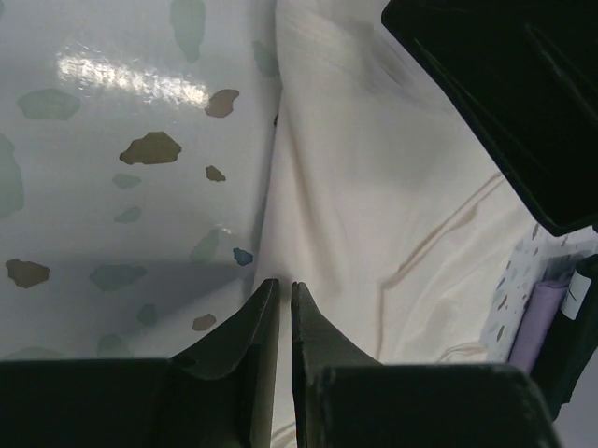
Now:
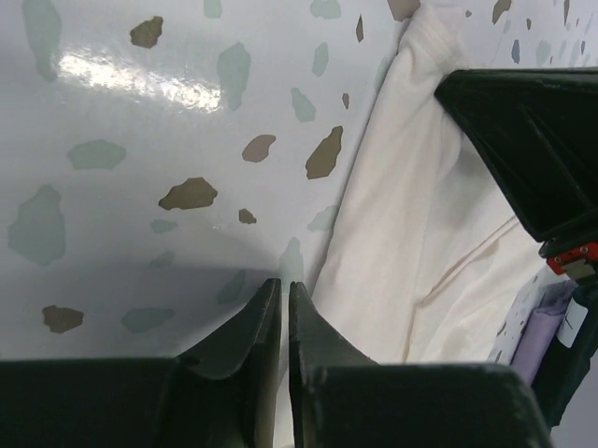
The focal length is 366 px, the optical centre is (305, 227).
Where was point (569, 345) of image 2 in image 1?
[573, 318]
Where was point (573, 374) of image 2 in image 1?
[578, 347]
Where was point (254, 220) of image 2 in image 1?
[223, 178]
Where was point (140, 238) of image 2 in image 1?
[103, 193]
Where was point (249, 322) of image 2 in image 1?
on the gripper
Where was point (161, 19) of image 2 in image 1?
out of view
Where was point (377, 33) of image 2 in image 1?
out of view
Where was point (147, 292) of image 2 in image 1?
[115, 249]
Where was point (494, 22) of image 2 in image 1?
out of view
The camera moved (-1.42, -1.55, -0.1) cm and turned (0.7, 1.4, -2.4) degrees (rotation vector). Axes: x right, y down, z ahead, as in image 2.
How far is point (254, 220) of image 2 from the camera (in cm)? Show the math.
Match in image 1: (223, 178)
Lens distortion: small
Corrected for the turn = (223, 178) rotated by (-0.7, -1.4, 2.4) degrees = (216, 179)
Parallax in y = 179 - 220 = -41 px
Pixels from centre = 179 - 227 = -48 px
Depth = (focal length * move down - pixels from centre * move ahead) / parallax = (366 * (-1.55) - (-48) * (-0.1)) / (-41) = (-567.3 - 4.8) / (-41) = -572.1 / (-41) = 14.0 cm
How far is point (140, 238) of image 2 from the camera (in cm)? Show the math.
Match in image 1: (103, 193)
Lens distortion: small
Corrected for the turn = (103, 193) rotated by (-0.7, -1.4, 2.4) degrees = (93, 188)
Parallax in y = 188 - 238 = -50 px
Pixels from centre = 188 - 227 = -39 px
Depth = (focal length * move down - pixels from centre * move ahead) / parallax = (366 * (-1.55) - (-39) * (-0.1)) / (-50) = (-567.3 - 3.9) / (-50) = -571.2 / (-50) = 11.4 cm
